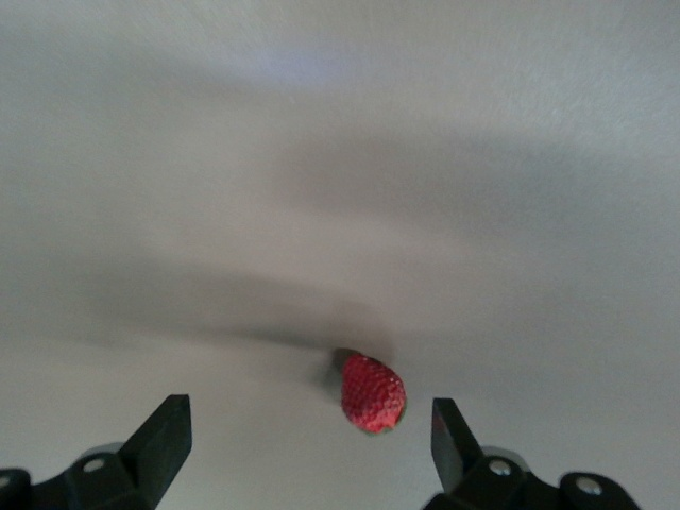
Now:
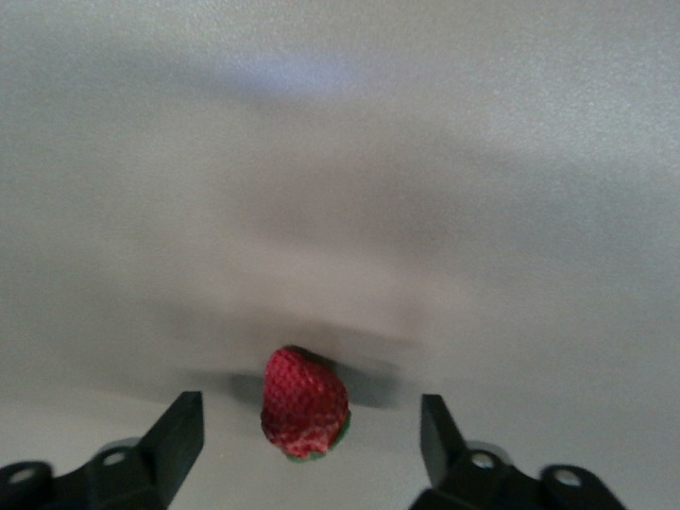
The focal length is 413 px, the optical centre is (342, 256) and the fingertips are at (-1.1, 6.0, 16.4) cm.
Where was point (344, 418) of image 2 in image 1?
[403, 401]
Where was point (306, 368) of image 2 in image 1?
[375, 367]
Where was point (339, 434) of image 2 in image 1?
[401, 413]
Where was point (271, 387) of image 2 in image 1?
[351, 383]
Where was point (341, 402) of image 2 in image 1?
[401, 391]
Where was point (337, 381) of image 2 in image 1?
[396, 376]
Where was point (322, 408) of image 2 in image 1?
[390, 396]
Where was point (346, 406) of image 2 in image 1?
[404, 393]
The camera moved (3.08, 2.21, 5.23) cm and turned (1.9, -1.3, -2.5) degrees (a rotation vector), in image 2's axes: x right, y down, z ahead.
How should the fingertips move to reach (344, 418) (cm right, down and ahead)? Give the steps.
Match in image 1: (403, 401)
Lens distortion: small
Corrected for the turn = (403, 401) rotated by (-1.9, 1.3, 2.5) degrees = (407, 420)
Shift in x = 407 - 344 = 63 px
Pixels from centre = 407 - 342 = 65 px
Depth = (focal length * move right - pixels from centre * move ahead) / shift = (413 * 3.08 - 65 * 5.23) / 63 = (1272.04 - 339.95) / 63 = 932.09 / 63 = 14.8 cm
Right of the camera = (x - centre x) * depth / focal length = (344 - 342) * 14.8 / 413 = 0.1 cm
Down from the camera = (y - centre y) * depth / focal length = (418 - 256) * 14.8 / 413 = 5.8 cm
Offset = (right, down, depth) - fingertips = (0.1, 5.8, 14.8) - (-1.1, 6.0, 16.4) = (1.2, -0.2, -1.6) cm
Between the fingers? yes
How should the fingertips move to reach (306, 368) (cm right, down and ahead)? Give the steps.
Match in image 1: (375, 367)
Lens distortion: small
Corrected for the turn = (375, 367) rotated by (-1.9, 1.3, 2.5) degrees = (380, 384)
Shift in x = 380 - 306 = 74 px
Pixels from centre = 380 - 342 = 38 px
Depth = (focal length * move right - pixels from centre * move ahead) / shift = (413 * 3.08 - 38 * 5.23) / 74 = (1272.04 - 198.74) / 74 = 1073.3 / 74 = 14.5 cm
Right of the camera = (x - centre x) * depth / focal length = (306 - 342) * 14.5 / 413 = -1.3 cm
Down from the camera = (y - centre y) * depth / focal length = (368 - 256) * 14.5 / 413 = 3.9 cm
Offset = (right, down, depth) - fingertips = (-1.3, 3.9, 14.5) - (-1.1, 6.0, 16.4) = (-0.2, -2.1, -1.9) cm
Between the fingers? no
